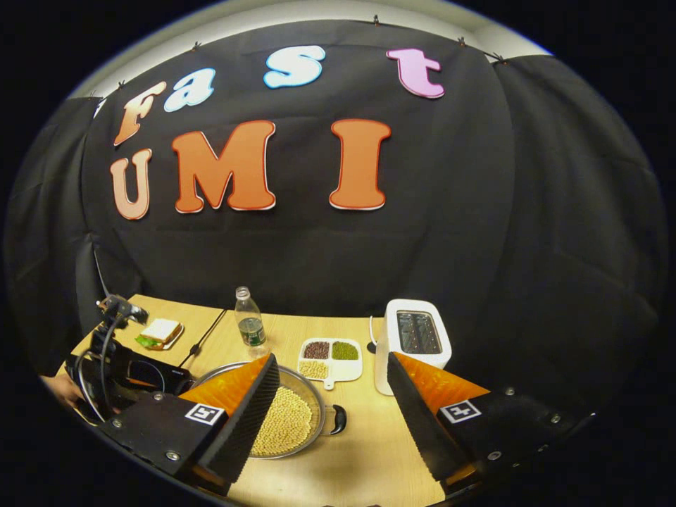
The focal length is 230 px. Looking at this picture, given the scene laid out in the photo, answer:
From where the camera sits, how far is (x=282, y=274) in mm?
648

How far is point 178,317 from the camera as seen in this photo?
1.881 ft

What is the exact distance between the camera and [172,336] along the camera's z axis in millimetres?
463

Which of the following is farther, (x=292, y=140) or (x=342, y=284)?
(x=342, y=284)

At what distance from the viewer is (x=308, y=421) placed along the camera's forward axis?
29.5cm

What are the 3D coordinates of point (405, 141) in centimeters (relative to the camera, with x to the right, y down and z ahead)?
(16.1, -30.3, 45.6)

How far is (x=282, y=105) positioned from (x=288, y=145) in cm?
12.8

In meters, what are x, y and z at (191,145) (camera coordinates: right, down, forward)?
(-0.406, -0.350, 0.463)

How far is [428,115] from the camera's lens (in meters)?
0.421

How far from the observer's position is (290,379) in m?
0.368

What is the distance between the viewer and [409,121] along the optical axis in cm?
43.3

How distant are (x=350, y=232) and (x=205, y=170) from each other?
44.7 cm

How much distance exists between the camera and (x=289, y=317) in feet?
2.124

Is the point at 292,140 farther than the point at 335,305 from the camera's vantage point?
No

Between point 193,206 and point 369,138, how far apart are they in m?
0.524

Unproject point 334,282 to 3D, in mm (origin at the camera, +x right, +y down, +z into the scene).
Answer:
(-11, 98, 657)

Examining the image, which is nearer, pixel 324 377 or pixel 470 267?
pixel 324 377

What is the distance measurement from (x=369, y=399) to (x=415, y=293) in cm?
40.2

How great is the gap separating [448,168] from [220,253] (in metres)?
0.696

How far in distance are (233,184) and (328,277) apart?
40.0cm

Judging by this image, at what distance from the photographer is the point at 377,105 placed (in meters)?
0.419
